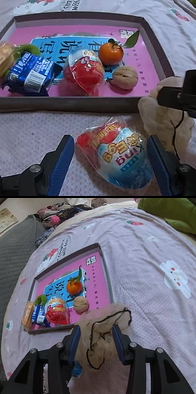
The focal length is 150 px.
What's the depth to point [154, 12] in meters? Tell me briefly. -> Roughly 0.397 m.
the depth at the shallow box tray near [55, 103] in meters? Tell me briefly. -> 0.171 m.
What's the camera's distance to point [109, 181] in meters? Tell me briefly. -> Approximately 0.116 m.
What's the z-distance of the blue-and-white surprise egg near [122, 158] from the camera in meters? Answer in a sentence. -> It's about 0.110 m away.
